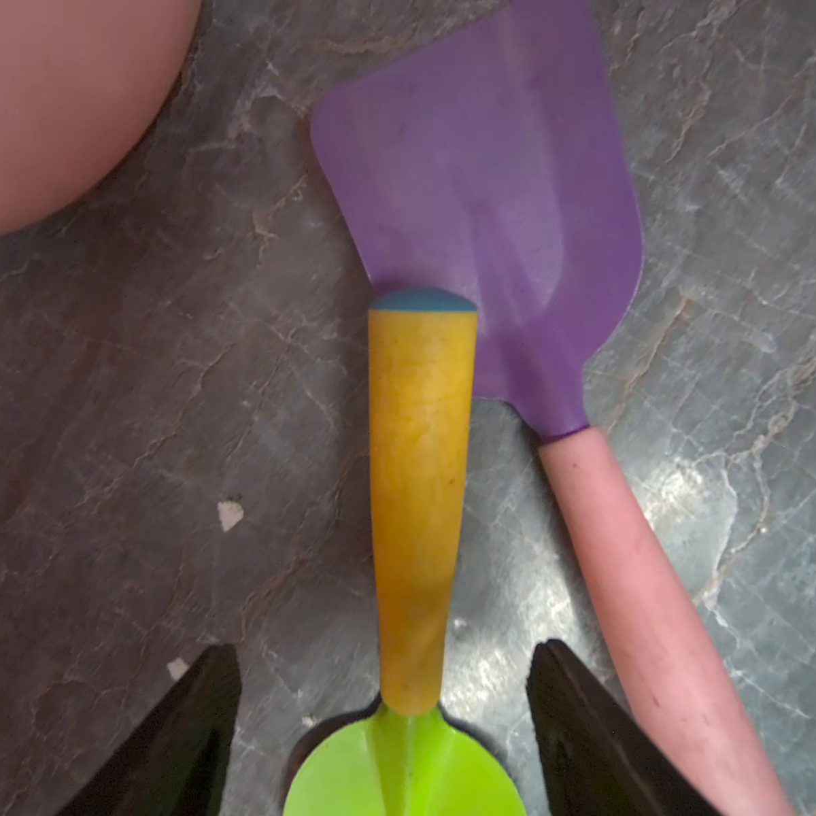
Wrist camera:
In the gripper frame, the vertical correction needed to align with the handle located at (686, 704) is 1.7 centimeters down.
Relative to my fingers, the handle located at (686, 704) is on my right.
